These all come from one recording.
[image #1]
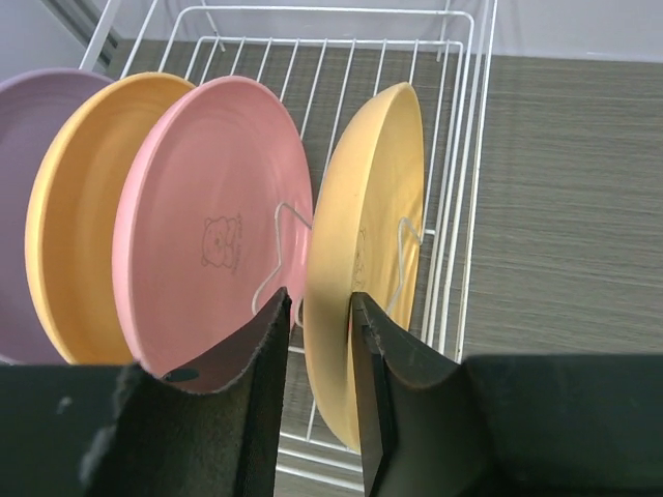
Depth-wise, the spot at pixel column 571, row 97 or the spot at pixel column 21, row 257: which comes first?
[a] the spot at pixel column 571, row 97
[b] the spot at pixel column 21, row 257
[b]
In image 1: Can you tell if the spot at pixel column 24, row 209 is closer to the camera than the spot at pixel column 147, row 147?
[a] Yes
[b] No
[b]
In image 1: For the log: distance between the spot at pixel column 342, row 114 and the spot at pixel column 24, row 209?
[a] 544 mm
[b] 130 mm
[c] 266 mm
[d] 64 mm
[c]
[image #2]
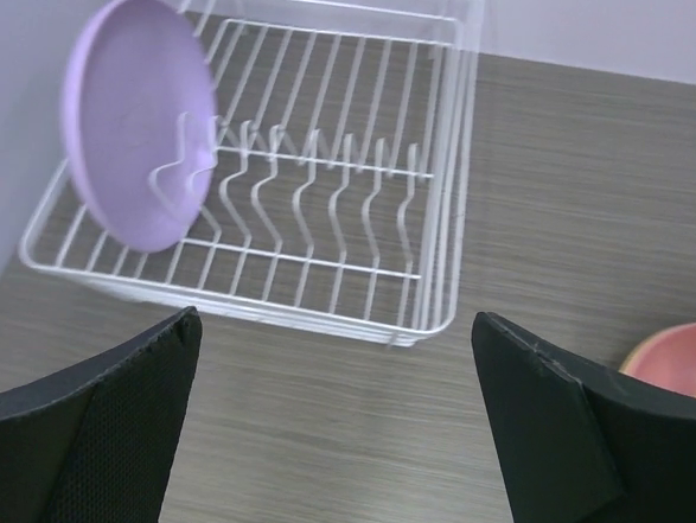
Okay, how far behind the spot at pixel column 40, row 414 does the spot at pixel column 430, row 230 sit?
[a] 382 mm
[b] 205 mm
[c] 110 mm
[a]
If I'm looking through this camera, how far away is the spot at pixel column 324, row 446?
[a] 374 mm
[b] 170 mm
[a]
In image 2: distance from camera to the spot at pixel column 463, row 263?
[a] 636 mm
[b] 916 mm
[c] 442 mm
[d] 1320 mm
[c]
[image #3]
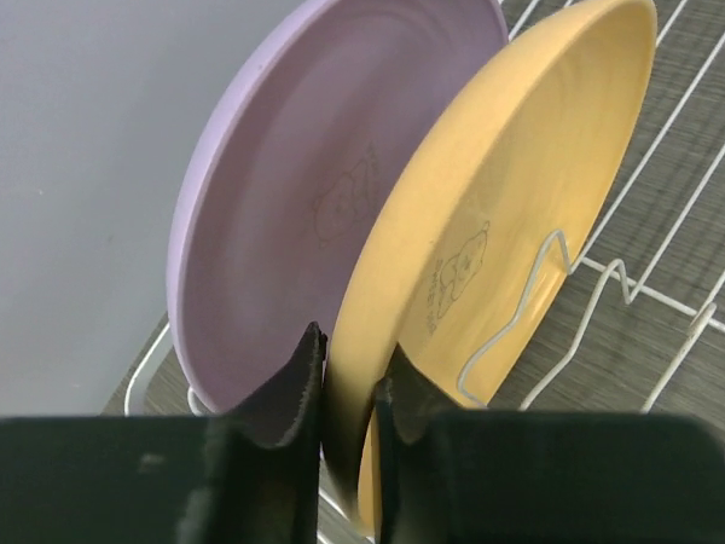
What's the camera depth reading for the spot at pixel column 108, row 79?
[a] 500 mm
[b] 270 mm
[b]
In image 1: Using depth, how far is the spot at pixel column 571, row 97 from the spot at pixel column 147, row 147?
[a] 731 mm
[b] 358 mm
[b]
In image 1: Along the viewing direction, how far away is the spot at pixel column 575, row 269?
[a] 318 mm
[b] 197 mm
[a]
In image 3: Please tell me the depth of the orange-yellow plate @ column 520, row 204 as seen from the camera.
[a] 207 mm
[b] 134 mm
[a]
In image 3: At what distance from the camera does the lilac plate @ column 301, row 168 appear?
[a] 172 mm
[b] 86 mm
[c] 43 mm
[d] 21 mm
[a]
